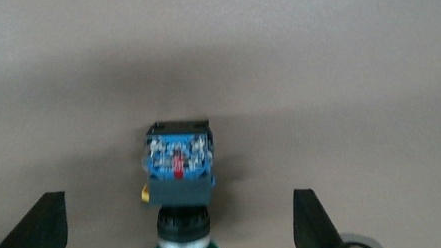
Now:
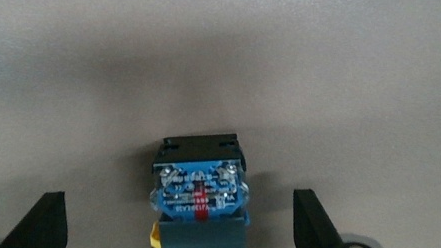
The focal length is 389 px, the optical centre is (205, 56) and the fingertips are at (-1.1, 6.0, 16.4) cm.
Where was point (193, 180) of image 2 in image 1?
[173, 149]
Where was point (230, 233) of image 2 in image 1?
[199, 189]
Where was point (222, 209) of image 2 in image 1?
[193, 171]
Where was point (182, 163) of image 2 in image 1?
[166, 135]
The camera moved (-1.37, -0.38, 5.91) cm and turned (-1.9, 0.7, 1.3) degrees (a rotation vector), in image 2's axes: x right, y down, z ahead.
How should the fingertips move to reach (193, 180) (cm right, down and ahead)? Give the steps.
In image 1: (173, 149)
Lens distortion: small
Corrected for the turn = (173, 149) rotated by (1.9, -0.7, -1.3) degrees = (170, 136)
Parallax in y = 136 - 180 = -44 px
Pixels from centre = 136 - 56 = 80 px
Depth = (focal length · move down - pixels from centre · move ahead) / parallax = (389 · (-0.38) - 80 · 5.91) / (-44) = (-147.82 - 472.8) / (-44) = -620.62 / (-44) = 14.1 cm
Right of the camera = (x - centre x) · depth / focal length = (193 - 205) · 14.1 / 389 = -0.4 cm
Down from the camera = (y - centre y) · depth / focal length = (180 - 56) · 14.1 / 389 = 4.5 cm
From the fingertips = (right, down, depth) - fingertips = (-0.4, 4.5, 14.1) - (-1.1, 6.0, 16.4) = (0.7, -1.5, -2.3) cm
Is that point where the fingertips would close? maybe
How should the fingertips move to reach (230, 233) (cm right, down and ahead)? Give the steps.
In image 1: (199, 189)
Lens distortion: small
Corrected for the turn = (199, 189) rotated by (1.9, -0.7, -1.3) degrees = (197, 175)
Parallax in y = 175 - 233 = -58 px
Pixels from centre = 175 - 56 = 119 px
Depth = (focal length · move down - pixels from centre · move ahead) / parallax = (389 · (-0.38) - 119 · 5.91) / (-58) = (-147.82 - 703.29) / (-58) = -851.11 / (-58) = 14.7 cm
Right of the camera = (x - centre x) · depth / focal length = (230 - 205) · 14.7 / 389 = 0.9 cm
Down from the camera = (y - centre y) · depth / focal length = (233 - 56) · 14.7 / 389 = 6.7 cm
From the fingertips = (right, down, depth) - fingertips = (0.9, 6.7, 14.7) - (-1.1, 6.0, 16.4) = (2.0, 0.7, -1.7) cm
Is that point where the fingertips would close? maybe
